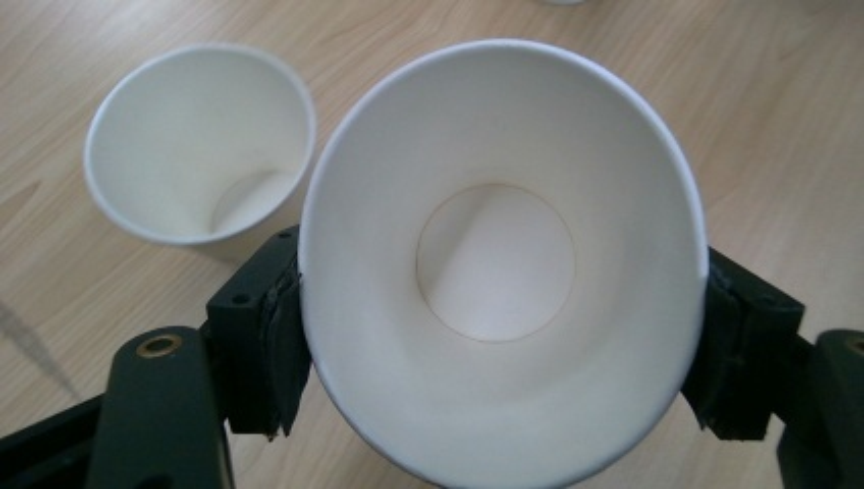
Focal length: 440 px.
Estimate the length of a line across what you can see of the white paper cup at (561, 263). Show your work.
Real span ≈ 7.3 cm
Edge pixels: (300, 263), (706, 263)
Span in pixels = 706 - 300 = 406 px
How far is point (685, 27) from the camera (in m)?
0.274
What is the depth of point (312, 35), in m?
0.254
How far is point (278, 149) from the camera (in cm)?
20.4
